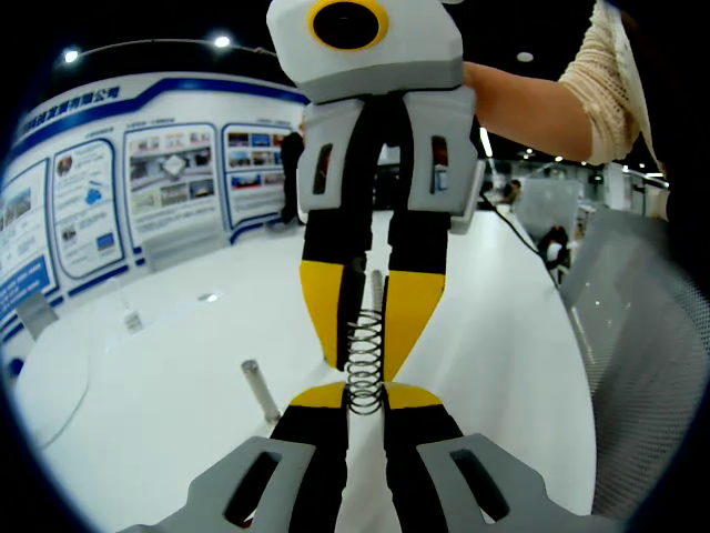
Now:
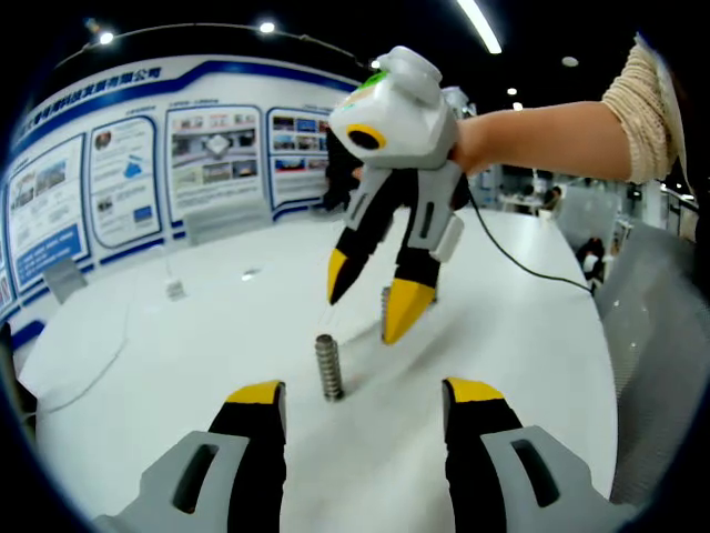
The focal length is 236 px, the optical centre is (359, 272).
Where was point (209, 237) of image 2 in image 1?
[167, 262]
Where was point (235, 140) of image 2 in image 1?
[191, 160]
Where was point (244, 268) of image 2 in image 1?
[200, 293]
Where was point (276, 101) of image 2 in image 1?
[231, 117]
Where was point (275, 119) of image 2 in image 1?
[230, 135]
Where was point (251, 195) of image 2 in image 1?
[209, 216]
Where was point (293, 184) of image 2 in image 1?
[250, 201]
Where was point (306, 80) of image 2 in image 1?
[260, 94]
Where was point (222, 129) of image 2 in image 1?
[178, 149]
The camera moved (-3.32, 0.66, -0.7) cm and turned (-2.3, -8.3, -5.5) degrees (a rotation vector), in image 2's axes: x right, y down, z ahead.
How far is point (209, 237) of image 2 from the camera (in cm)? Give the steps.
Match in image 1: (167, 262)
Lens distortion: too large to triangulate
Depth by eye ≈ 86.9 cm
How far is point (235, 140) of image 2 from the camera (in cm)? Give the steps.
Match in image 1: (191, 160)
Lens distortion: too large to triangulate
Depth by eye ≈ 173.2 cm
